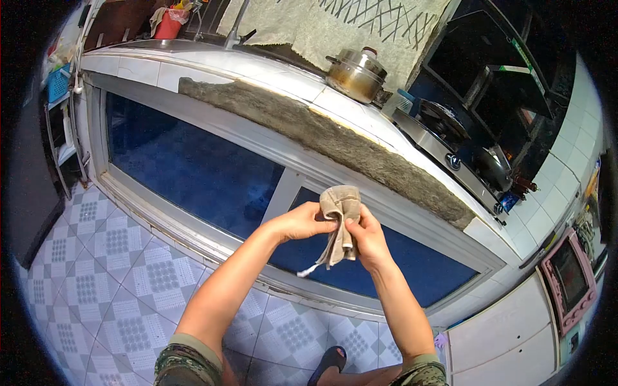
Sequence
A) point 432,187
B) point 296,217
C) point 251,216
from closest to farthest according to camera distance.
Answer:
point 296,217 < point 432,187 < point 251,216

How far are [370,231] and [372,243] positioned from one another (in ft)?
0.07

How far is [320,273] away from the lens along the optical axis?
0.73 meters

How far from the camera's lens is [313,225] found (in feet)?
1.10

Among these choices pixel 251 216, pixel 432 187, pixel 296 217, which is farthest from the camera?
pixel 251 216

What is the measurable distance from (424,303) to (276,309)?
0.75m

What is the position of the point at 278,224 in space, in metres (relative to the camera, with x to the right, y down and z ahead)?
(-0.054, 0.042, 0.312)

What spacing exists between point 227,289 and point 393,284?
273 mm

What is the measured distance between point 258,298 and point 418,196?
0.73 meters

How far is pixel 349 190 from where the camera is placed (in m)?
0.36

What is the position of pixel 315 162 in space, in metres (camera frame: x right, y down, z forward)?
(0.006, -0.078, 0.420)

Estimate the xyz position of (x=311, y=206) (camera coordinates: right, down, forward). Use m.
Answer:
(-0.002, 0.015, 0.357)

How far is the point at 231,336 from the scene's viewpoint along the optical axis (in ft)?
1.90

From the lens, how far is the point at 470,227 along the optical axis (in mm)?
460

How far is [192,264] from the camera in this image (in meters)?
0.71

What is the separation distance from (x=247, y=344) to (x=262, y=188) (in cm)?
60.0

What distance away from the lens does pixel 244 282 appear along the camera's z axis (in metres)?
0.27

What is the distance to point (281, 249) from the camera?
68.8 cm

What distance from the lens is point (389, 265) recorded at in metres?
0.32

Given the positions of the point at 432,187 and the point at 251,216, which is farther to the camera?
the point at 251,216

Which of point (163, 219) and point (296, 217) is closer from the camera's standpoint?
point (296, 217)

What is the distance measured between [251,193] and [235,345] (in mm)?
583
